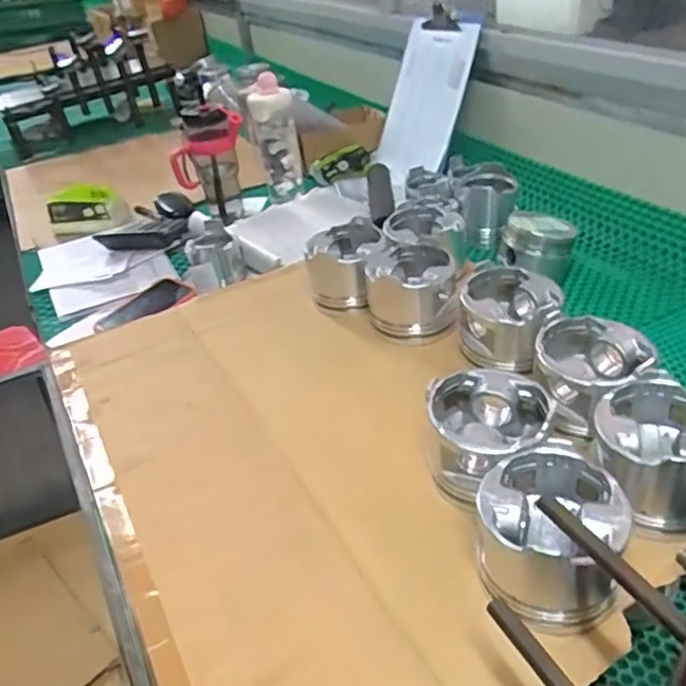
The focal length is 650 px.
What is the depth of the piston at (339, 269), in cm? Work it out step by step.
Opposite edges: (354, 217), (354, 309)
Actual size ≈ 11.6 cm
Size in pixels = 309 - 217 = 92 px
Depth = focal length · actual size / size in pixels = 650 · 11.6 / 92 = 82.0 cm
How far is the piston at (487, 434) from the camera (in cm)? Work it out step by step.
Opposite edges: (472, 369), (472, 505)
Actual size ≈ 11.5 cm
Size in pixels = 505 - 369 = 136 px
Depth = focal length · actual size / size in pixels = 650 · 11.5 / 136 = 55.0 cm
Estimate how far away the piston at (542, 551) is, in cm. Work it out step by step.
Opposite edges: (554, 440), (554, 631)
Actual size ≈ 13.8 cm
Size in pixels = 631 - 440 = 191 px
Depth = focal length · actual size / size in pixels = 650 · 13.8 / 191 = 47.0 cm
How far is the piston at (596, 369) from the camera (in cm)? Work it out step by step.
Opposite edges: (533, 360), (657, 360)
Actual size ≈ 11.5 cm
Size in pixels = 657 - 533 = 124 px
Depth = focal length · actual size / size in pixels = 650 · 11.5 / 124 = 60.3 cm
